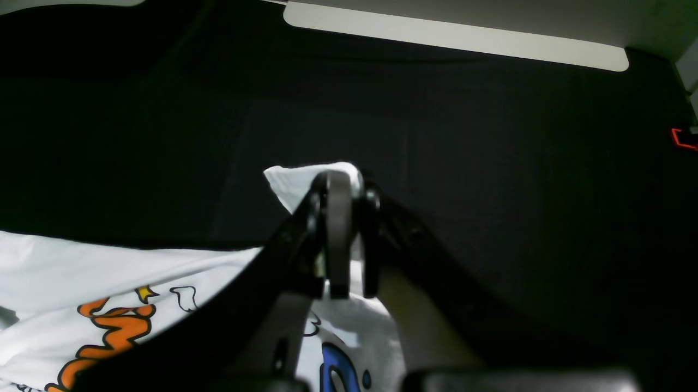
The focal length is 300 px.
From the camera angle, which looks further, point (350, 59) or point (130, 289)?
point (350, 59)

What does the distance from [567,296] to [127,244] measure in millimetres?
470

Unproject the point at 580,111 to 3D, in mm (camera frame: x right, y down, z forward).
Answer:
(326, -121, 422)

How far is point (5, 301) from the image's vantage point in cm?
24.7

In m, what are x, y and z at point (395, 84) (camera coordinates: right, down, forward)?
(0.063, -0.159, 0.423)

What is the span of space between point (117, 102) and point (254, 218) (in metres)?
0.24

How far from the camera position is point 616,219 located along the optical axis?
355mm

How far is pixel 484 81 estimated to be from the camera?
0.43 meters

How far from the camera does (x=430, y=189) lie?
36.2 cm

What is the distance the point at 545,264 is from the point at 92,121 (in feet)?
1.84

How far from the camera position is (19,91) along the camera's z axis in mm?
371

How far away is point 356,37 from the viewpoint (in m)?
0.45

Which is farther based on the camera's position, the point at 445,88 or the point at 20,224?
the point at 445,88

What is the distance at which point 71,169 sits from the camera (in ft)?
1.10

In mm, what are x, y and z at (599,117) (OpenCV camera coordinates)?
(352, -112, 419)

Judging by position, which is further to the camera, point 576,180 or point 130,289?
point 576,180

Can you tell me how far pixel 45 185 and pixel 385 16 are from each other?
0.50 m

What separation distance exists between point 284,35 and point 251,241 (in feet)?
1.03

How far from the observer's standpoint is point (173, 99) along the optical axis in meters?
0.39

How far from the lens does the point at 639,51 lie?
1.497 ft

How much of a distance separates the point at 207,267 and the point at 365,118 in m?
0.26
